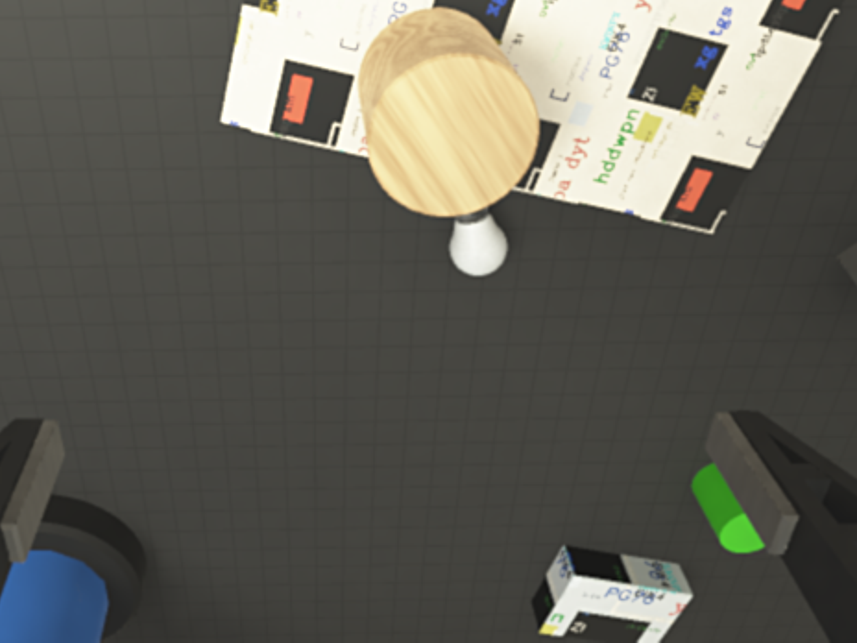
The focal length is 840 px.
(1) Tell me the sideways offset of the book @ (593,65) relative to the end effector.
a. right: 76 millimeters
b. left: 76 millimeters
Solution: a
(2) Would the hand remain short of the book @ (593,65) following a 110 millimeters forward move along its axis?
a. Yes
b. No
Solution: a
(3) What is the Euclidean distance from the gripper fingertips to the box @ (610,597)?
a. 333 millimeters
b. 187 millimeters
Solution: a
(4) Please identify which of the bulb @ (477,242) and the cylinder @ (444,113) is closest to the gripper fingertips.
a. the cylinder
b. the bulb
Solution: a
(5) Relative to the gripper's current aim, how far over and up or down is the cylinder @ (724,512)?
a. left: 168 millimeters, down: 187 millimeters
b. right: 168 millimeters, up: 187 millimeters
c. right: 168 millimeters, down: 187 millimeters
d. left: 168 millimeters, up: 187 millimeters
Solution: c
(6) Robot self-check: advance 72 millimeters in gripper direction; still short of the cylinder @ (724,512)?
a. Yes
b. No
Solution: a
